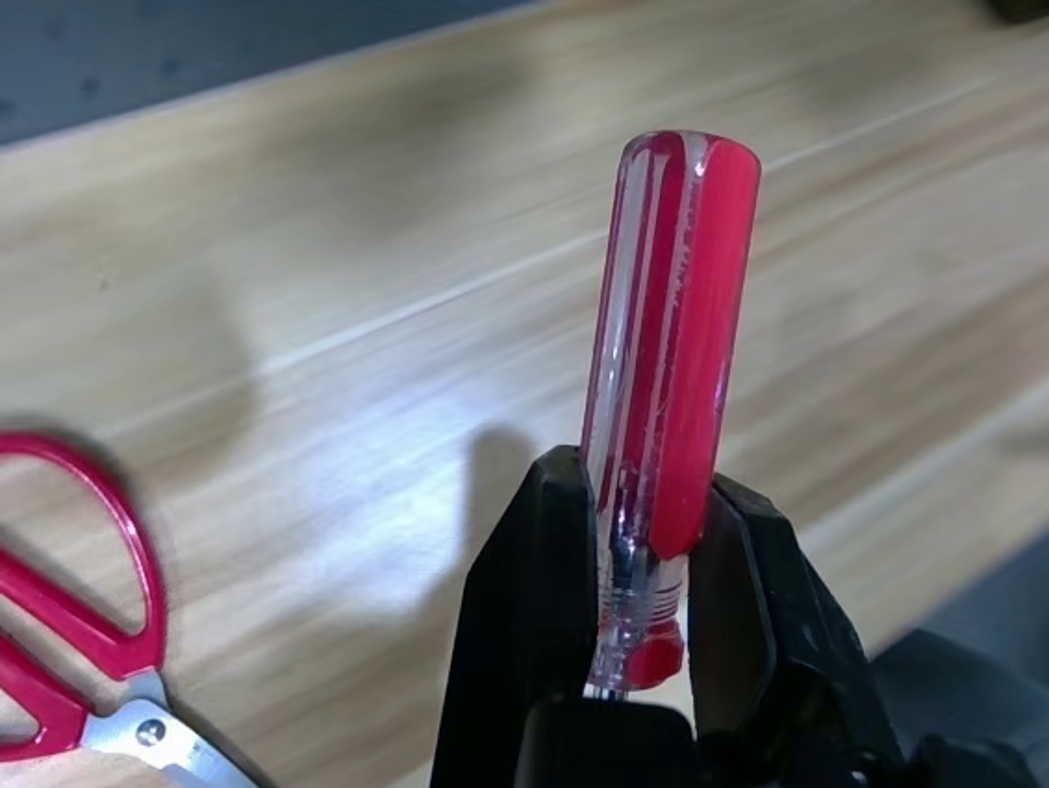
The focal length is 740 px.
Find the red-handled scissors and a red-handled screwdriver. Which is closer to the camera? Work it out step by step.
Red-handled scissors: pixel (76, 640), depth ≈ 21.5 cm
Red-handled screwdriver: pixel (666, 353), depth ≈ 10.3 cm
Comparison: 10.3 < 21.5
Closer to the camera: red-handled screwdriver
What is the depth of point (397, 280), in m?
0.27
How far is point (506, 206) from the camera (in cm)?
27.9
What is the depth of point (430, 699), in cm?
23.4
